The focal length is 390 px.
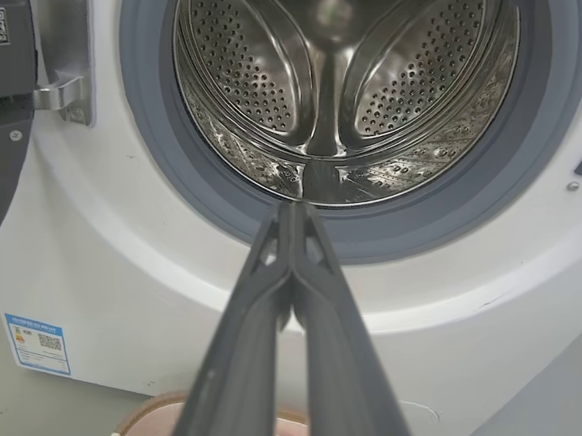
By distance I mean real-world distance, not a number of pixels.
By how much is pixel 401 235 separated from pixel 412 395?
0.774 feet

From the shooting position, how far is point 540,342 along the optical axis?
0.41m

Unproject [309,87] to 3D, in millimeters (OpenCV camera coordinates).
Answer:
(31, -230, 677)

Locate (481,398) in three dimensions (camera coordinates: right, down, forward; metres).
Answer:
(0.230, 0.219, 0.483)

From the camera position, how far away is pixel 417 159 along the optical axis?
2.183ft

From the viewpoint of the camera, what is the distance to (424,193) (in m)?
0.40

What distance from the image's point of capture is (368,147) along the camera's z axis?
733 millimetres

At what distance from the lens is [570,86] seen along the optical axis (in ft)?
0.88

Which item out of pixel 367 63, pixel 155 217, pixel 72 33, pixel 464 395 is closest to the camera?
pixel 72 33

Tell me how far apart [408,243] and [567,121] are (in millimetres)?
162

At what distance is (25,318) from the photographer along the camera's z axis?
0.46 m

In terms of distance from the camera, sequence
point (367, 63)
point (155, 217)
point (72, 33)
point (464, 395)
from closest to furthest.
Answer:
point (72, 33) → point (155, 217) → point (464, 395) → point (367, 63)

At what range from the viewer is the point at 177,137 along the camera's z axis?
33.1cm

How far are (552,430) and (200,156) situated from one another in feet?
2.42

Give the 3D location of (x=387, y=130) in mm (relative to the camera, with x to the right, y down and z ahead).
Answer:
(178, -164, 721)

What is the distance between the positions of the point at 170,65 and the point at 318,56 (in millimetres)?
385

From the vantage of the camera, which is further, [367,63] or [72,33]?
[367,63]

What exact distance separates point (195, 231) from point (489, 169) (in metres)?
0.28

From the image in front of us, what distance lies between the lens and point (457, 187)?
1.210 ft

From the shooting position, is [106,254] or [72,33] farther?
[106,254]

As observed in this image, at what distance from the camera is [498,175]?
0.32m

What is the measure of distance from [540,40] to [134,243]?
1.274 ft
